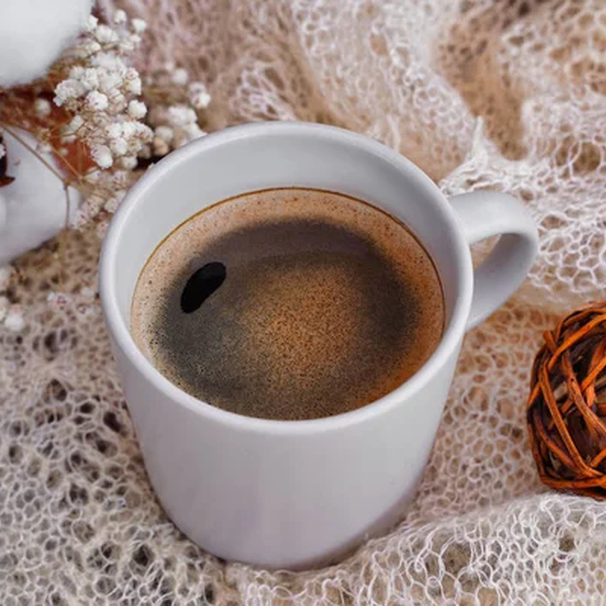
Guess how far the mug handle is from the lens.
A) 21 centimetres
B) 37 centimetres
B
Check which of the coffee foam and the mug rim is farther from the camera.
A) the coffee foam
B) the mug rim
A
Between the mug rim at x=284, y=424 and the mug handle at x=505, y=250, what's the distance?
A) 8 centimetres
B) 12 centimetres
A
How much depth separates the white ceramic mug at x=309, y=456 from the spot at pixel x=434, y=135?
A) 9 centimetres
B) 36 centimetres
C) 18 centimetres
A
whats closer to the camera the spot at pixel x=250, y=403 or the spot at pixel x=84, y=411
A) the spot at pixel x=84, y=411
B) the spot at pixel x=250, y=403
B
